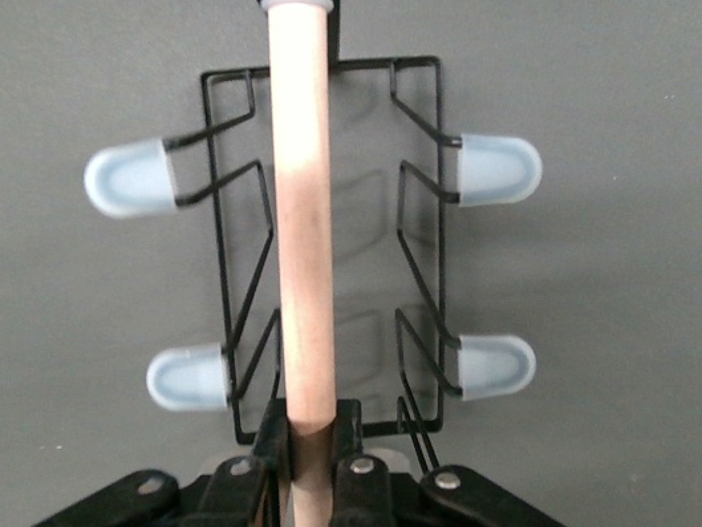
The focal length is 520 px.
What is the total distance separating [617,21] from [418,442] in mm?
276

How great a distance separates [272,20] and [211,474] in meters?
0.111

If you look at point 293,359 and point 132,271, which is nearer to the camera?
point 293,359

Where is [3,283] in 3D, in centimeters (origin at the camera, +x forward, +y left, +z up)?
(30.7, 21.0, -1.2)

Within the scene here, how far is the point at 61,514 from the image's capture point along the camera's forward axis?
0.334ft

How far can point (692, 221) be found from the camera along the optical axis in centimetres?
30.7

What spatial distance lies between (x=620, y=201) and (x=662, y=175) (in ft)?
0.092

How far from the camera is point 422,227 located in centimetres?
30.5

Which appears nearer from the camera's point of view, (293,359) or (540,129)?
(293,359)

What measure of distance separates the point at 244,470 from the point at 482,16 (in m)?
0.262

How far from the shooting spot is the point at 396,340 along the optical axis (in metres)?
0.320

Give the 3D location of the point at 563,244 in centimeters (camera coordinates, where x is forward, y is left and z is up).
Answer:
(30.9, -12.8, 1.1)

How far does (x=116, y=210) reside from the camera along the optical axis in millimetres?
145

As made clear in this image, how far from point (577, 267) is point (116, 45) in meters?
0.295

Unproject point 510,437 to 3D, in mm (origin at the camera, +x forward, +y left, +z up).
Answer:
(337, -104, -114)

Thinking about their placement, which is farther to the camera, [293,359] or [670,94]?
[670,94]

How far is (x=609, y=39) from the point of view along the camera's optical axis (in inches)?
11.13

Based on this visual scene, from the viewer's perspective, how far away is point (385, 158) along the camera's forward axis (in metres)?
0.295

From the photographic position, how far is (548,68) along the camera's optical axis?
286 mm

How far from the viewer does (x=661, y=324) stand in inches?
12.65

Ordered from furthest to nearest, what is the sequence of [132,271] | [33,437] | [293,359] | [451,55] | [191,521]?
[33,437], [132,271], [451,55], [293,359], [191,521]

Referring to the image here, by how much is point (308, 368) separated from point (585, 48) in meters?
0.250

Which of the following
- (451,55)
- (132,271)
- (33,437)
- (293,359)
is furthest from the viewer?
(33,437)
